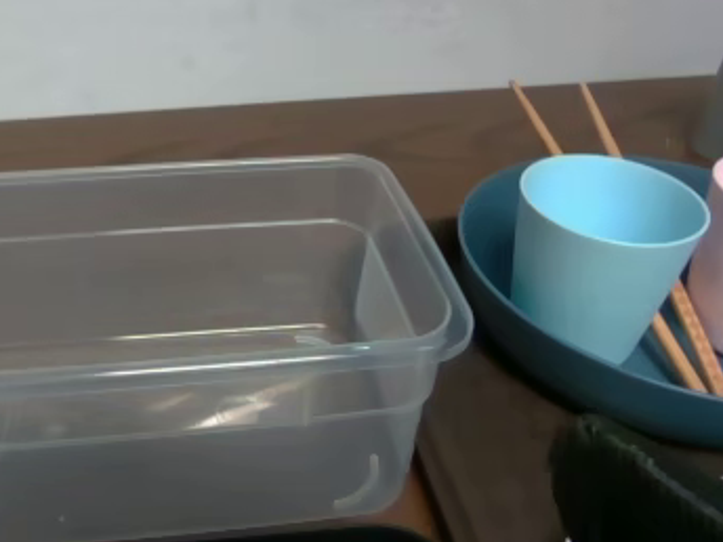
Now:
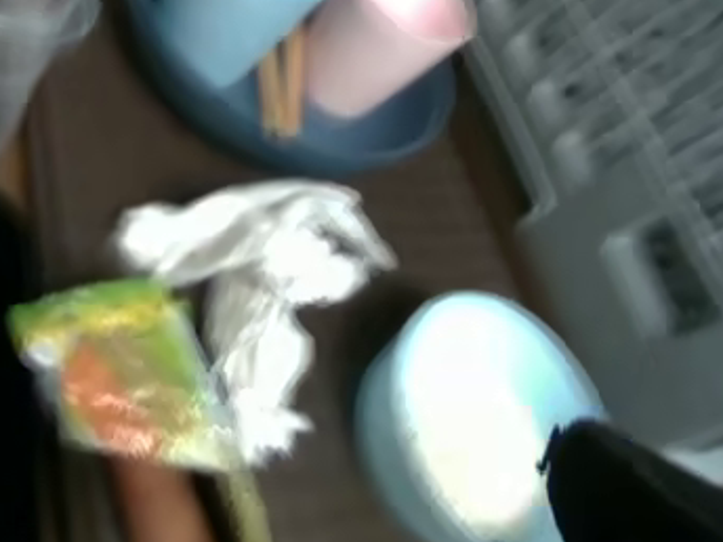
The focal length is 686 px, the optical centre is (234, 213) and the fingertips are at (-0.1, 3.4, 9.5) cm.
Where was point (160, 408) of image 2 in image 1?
out of view
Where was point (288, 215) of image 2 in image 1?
out of view
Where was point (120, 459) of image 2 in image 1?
out of view
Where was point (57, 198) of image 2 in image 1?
[474, 533]
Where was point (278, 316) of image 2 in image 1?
out of view
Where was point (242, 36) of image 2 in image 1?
[624, 303]
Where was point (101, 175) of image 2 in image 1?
[515, 498]
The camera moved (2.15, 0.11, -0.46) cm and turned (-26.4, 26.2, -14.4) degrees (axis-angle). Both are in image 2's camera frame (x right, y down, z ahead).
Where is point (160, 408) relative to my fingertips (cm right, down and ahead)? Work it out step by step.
Same point in image 1: out of view, so can't triangulate
Depth by eye ≈ 22.0 cm
Right of the camera = (x - centre x) * depth / focal length = (160 - 234) * 22.0 / 686 = -2.4 cm
Down from the camera = (y - centre y) * depth / focal length = (408 - 213) * 22.0 / 686 = 6.3 cm
Offset = (right, down, depth) - fingertips = (-2.4, 6.3, 22.0) - (-0.1, 3.4, 9.5) = (-2.3, 2.9, 12.5) cm
Would closing now pinch that exact spot? no
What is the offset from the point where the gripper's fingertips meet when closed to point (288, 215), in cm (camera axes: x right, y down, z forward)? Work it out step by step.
Same point in image 1: out of view, so can't triangulate
Depth by eye ≈ 26.6 cm
Right of the camera = (x - centre x) * depth / focal length = (288 - 234) * 26.6 / 686 = 2.1 cm
Down from the camera = (y - centre y) * depth / focal length = (215 - 213) * 26.6 / 686 = 0.1 cm
Offset = (right, down, depth) - fingertips = (2.1, 0.1, 26.6) - (-0.1, 3.4, 9.5) = (2.2, -3.3, 17.1) cm
Would closing now pinch that exact spot? no
